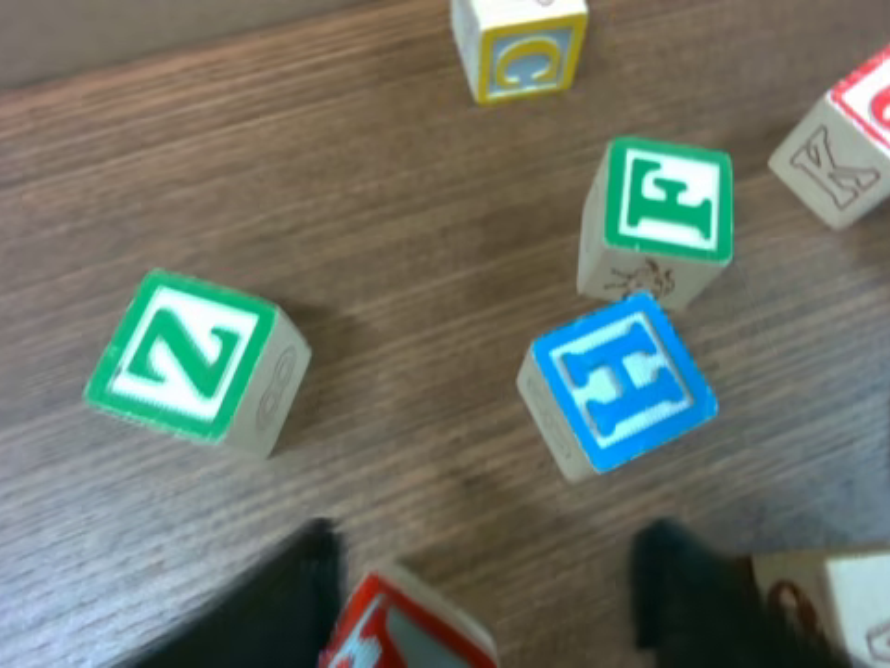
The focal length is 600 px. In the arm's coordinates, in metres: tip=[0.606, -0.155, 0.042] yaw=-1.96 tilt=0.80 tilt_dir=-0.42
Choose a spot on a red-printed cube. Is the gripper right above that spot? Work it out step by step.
Red-printed cube: pixel (405, 637)
Spot straight below the gripper: (484, 549)
Error right in the image ≈ -0.015 m
Error up in the image ≈ -0.015 m
Image right, in the arm's axes = (cos(yaw), sin(yaw)) = (cos(-1.96), sin(-1.96)) = (-0.379, -0.925)
Image up, in the arm's axes = (-sin(yaw), cos(yaw)) = (0.925, -0.379)
Move = error right · image right + error up · image up = -0.015 · (-0.379, -0.925) + (-0.015) · (0.925, -0.379) = (-0.008, 0.020) m
Target = tip + move = (0.606, -0.155) + (-0.008, 0.020) = (0.598, -0.135) m
Distance to move = √((-0.008)² + 0.020²) = 0.022 m
Lined up (within 0.02 m)? 0.022 ≥ 0.02, so no
